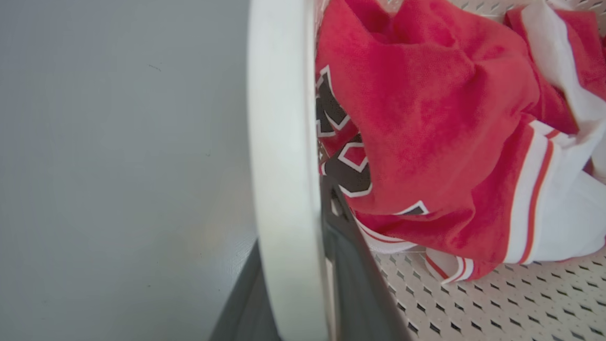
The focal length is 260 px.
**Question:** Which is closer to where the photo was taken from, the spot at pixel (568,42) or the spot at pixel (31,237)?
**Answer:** The spot at pixel (568,42) is closer to the camera.

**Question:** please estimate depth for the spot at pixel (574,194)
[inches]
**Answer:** Depth: 6.0 inches.

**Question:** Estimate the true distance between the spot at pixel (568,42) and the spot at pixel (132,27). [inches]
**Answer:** approx 18.0 inches

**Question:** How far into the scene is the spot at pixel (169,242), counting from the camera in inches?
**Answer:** The spot at pixel (169,242) sits about 13.3 inches away.

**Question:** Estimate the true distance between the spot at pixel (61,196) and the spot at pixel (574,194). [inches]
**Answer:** 21.6 inches or so.

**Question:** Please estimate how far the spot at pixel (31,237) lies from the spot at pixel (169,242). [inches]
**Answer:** Around 8.6 inches, point to point.

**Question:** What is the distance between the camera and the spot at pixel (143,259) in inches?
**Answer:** Depth: 12.4 inches.

